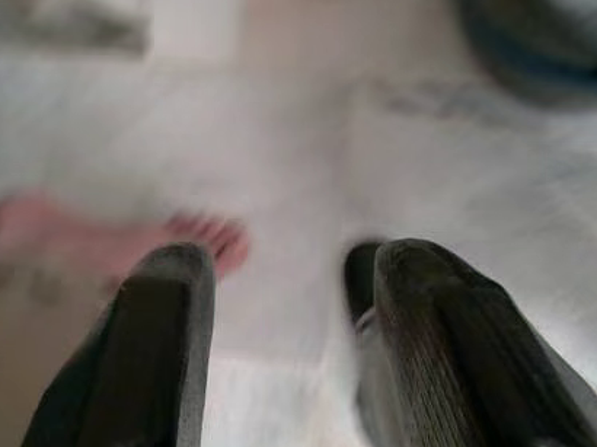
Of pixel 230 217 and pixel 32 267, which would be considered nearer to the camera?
pixel 32 267

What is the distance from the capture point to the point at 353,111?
0.667 meters

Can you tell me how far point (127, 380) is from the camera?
62 millimetres

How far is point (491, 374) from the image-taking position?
6.5 centimetres

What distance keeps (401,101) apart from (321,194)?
0.444 ft

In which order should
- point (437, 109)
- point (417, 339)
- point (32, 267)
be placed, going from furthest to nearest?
point (437, 109) → point (32, 267) → point (417, 339)

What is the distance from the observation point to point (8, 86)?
0.810 meters

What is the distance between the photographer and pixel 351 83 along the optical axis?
2.193ft

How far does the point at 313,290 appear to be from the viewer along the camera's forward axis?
0.668m

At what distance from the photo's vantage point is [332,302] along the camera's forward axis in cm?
66.6

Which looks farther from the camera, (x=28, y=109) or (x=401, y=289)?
(x=28, y=109)

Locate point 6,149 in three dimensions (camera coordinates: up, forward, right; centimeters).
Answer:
(10.6, 81.0, -41.5)

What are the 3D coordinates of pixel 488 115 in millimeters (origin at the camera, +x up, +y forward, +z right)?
(117, 652, 204)

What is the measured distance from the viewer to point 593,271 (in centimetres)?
64.5

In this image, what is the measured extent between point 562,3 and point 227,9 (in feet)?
1.326

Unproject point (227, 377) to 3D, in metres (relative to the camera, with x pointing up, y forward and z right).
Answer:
(-0.177, 0.677, -0.081)

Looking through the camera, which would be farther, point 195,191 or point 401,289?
point 195,191

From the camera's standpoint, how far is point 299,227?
67.1 cm

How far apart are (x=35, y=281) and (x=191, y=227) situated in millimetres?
268

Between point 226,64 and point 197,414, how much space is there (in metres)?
0.657

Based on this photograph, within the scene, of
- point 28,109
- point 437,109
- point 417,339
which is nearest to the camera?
point 417,339

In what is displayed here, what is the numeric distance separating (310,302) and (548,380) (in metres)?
0.608

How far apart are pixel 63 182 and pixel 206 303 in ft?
2.513
